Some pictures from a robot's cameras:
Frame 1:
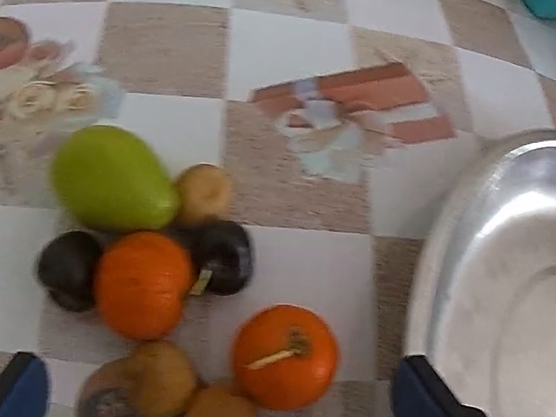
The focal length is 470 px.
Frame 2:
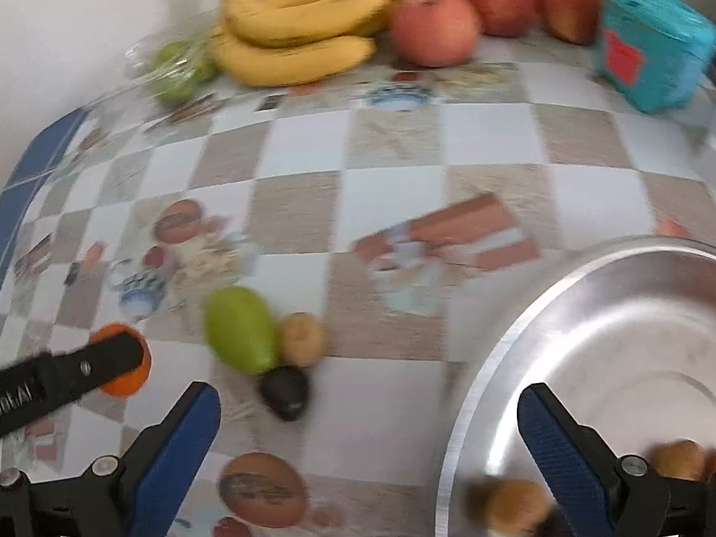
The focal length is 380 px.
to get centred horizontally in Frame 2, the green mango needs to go right.
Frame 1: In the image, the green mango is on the left.
